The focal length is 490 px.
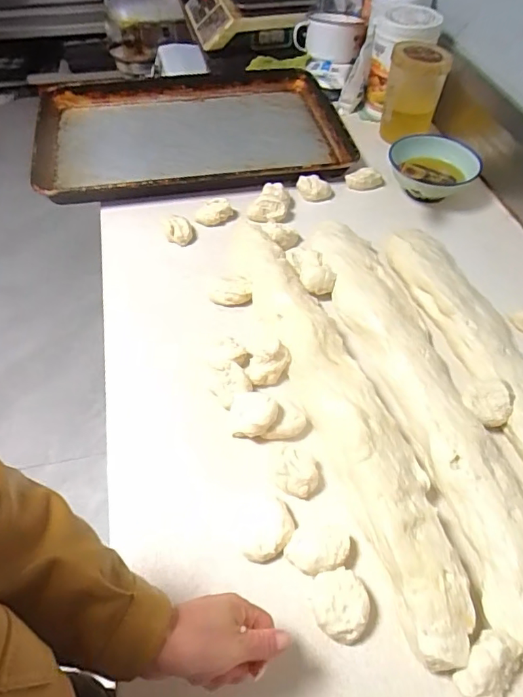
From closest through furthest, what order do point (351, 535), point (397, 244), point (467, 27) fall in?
point (351, 535) < point (397, 244) < point (467, 27)

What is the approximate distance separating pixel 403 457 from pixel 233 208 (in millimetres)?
553

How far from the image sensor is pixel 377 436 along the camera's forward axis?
1.831 ft

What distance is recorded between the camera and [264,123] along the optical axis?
1120 mm

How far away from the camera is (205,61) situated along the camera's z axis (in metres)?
1.324

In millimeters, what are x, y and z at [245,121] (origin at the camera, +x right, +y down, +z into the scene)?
(-38, -526, 1135)

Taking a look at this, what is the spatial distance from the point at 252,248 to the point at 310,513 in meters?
0.430

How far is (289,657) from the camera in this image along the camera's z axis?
1.542 ft

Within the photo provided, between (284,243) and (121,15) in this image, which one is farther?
(121,15)

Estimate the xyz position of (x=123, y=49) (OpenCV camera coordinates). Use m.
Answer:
(-0.533, -1.159, 1.899)

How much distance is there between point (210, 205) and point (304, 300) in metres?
0.305

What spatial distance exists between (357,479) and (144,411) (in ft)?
1.188

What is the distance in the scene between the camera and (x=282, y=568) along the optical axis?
51.3 cm

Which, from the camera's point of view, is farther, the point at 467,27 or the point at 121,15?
the point at 121,15

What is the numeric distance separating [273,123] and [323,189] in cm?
30.3

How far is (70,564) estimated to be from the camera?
32.7cm

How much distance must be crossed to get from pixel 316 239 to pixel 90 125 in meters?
0.646

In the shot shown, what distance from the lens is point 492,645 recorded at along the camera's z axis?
446mm

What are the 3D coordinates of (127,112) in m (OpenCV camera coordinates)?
(-0.312, -0.551, 1.144)

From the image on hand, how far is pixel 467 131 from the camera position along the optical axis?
3.510 ft

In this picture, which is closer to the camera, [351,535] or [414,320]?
[351,535]

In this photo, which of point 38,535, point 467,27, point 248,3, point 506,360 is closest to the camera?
point 38,535

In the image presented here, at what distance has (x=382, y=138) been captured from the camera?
3.424 feet
